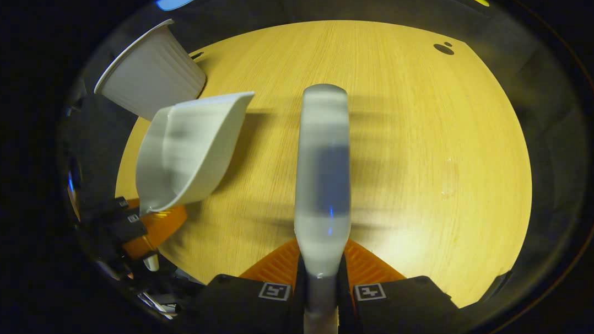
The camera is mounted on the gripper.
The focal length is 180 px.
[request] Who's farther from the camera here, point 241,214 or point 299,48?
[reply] Point 299,48.
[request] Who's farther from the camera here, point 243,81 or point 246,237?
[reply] Point 243,81.
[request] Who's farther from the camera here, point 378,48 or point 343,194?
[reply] Point 378,48.
